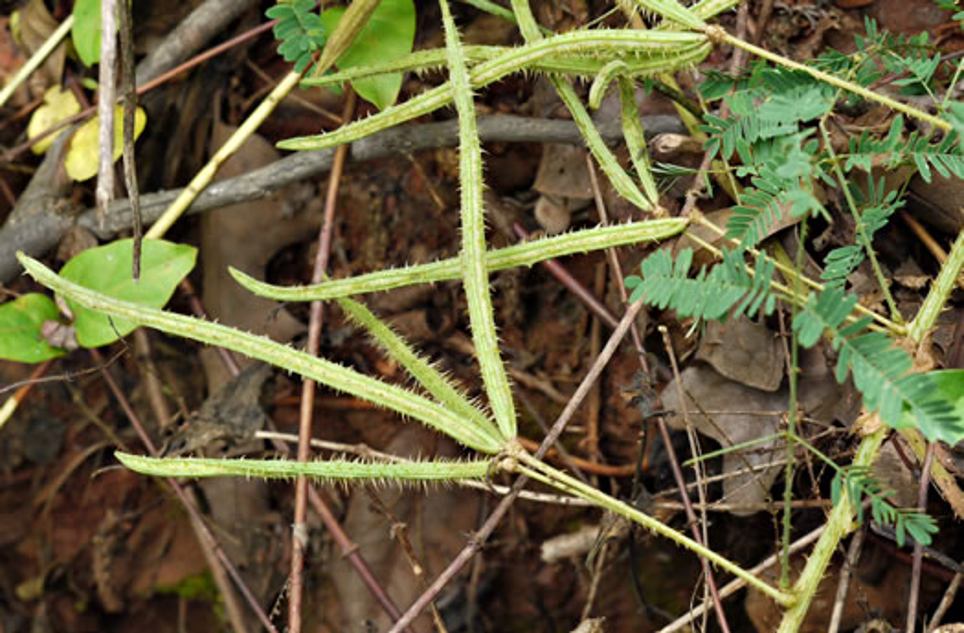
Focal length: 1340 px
A gripper closing on the heart-shaped leaf near (123,285) needs an opening of about 20 mm.
Taking depth into account, the yellow leaf near (89,144) and the heart-shaped leaf near (123,285) are 52 mm apart.
The width across the vine stem near (647,521) works out to 2 mm.
From the image, the width of the yellow leaf near (89,144) is estimated at 12 mm.
In this photo, of the vine stem near (647,521) and the heart-shaped leaf near (123,285), the one closer to the camera is the vine stem.
